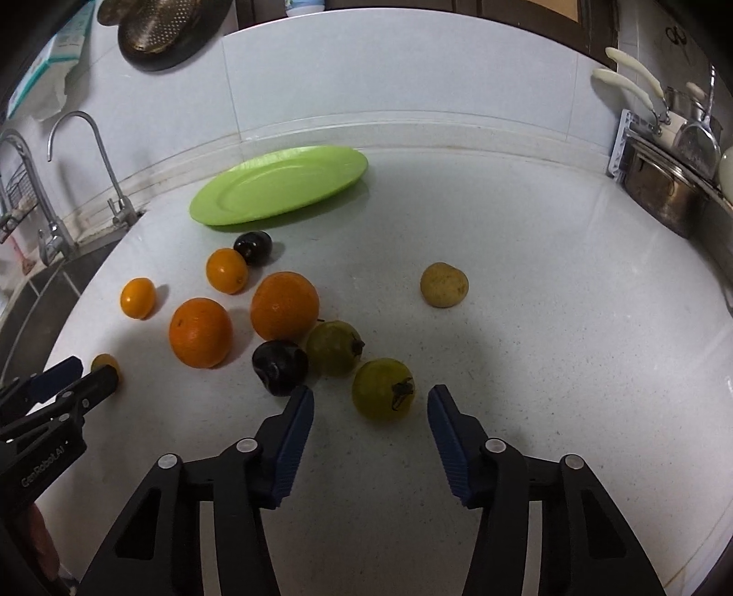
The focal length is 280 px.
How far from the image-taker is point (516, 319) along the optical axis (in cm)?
16.2

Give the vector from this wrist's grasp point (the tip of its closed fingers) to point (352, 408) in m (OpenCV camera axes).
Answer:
(-0.010, 0.009, 0.003)

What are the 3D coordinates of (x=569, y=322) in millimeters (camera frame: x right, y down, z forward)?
(135, 5, 158)

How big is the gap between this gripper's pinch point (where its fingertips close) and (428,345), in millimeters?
44

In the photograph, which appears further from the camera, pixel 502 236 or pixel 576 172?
pixel 576 172

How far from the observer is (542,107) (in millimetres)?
323

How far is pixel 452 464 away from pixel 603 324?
0.547 ft

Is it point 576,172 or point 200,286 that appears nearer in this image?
point 200,286

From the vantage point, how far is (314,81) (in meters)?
0.310

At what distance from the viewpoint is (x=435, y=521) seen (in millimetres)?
94

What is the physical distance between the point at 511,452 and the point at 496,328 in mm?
101

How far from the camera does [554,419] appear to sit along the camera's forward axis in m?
0.118

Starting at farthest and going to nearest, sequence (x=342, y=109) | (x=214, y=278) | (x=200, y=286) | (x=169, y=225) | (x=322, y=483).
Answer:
(x=342, y=109) > (x=169, y=225) > (x=200, y=286) > (x=214, y=278) > (x=322, y=483)

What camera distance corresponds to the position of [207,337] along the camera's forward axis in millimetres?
132

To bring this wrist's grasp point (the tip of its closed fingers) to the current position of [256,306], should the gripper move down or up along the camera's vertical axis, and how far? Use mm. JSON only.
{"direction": "up", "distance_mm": 41}

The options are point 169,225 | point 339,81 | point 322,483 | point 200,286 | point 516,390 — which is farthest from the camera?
point 339,81

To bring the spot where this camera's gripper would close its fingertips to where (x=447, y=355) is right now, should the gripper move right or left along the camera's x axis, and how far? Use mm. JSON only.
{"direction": "right", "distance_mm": 41}

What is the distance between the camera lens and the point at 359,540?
3.57 inches

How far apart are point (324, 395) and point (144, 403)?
12.3 centimetres

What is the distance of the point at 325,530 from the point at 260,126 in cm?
49.8

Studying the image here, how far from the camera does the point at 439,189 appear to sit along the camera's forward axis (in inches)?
11.12

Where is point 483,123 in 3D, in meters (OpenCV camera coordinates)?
(0.185, -0.314, 0.359)

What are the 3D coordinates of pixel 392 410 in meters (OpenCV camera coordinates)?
(0.009, 0.039, 0.112)

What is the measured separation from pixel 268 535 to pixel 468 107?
0.539 meters

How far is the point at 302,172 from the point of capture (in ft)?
1.059

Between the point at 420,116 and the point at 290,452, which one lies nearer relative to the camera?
the point at 290,452

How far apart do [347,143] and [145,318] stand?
36.9 centimetres
